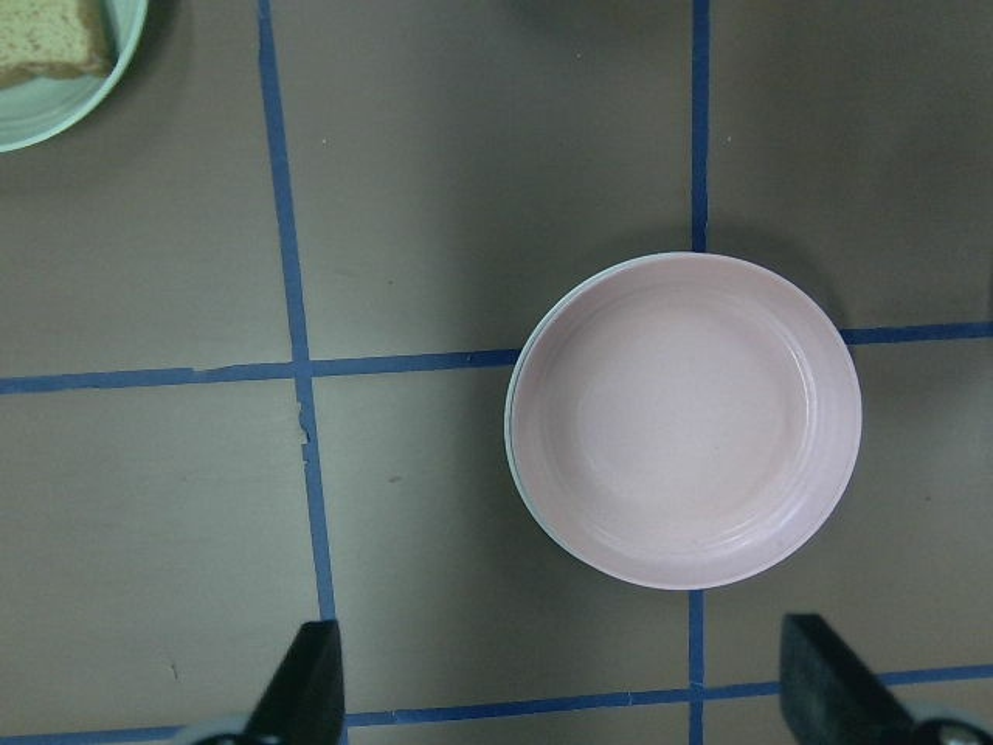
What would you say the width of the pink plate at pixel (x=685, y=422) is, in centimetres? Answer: 21.9cm
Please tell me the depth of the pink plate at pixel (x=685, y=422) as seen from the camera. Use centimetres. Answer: 44.7cm
